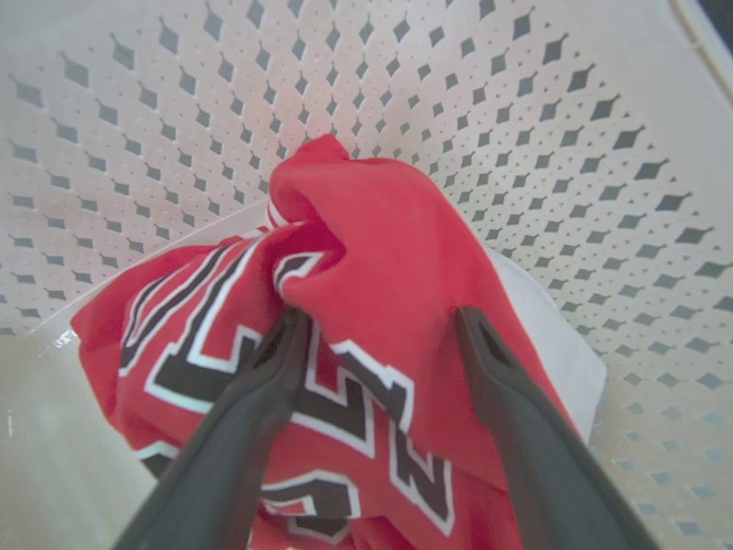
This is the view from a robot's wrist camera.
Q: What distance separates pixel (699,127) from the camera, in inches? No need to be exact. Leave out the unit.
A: 3
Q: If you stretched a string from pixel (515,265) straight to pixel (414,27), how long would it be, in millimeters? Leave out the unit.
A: 98
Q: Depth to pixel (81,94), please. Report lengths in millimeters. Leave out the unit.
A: 111
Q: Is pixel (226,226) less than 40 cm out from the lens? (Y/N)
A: Y.
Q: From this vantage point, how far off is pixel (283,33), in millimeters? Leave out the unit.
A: 123
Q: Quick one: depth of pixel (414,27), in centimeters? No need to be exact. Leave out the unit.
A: 12
